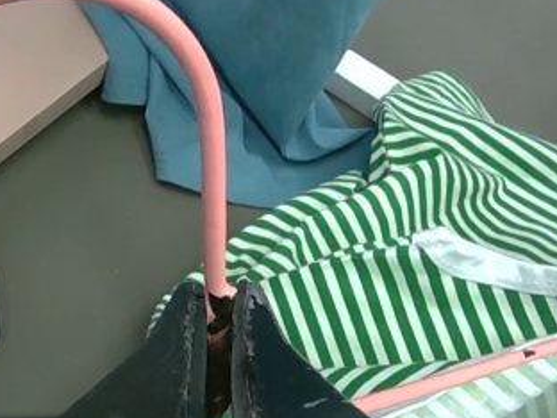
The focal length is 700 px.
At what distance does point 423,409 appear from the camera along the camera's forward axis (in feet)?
0.869

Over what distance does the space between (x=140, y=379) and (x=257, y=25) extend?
12.58 inches

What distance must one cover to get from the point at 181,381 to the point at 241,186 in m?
0.323

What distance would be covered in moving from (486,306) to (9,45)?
0.296 metres

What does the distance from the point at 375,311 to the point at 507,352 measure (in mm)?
63

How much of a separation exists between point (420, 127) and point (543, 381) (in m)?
0.181

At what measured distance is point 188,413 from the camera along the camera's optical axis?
3.17 inches

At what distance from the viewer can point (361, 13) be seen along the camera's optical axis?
1.190 feet

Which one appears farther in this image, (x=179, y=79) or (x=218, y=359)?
(x=179, y=79)

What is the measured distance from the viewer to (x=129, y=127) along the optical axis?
16.86 inches

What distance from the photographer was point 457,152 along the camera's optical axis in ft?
1.337

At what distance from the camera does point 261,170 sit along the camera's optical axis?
421 mm

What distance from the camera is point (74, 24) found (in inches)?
16.56

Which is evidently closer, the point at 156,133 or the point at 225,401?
the point at 225,401

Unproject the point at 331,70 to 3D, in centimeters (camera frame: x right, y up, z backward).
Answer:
(2.8, 7.6, -38.9)

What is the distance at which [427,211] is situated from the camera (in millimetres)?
385

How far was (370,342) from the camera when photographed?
0.301 metres

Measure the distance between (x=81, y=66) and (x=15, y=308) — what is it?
0.149 meters

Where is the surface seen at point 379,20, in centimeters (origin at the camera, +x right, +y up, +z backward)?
(8.2, 15.5, -58.3)

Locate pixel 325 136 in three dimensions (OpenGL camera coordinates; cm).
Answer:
(2.9, 4.5, -43.9)

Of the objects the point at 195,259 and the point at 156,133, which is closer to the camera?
the point at 195,259

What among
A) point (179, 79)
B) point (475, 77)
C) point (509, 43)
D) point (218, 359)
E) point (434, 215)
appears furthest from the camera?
point (509, 43)

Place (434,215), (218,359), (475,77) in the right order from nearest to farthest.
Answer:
(218,359), (434,215), (475,77)
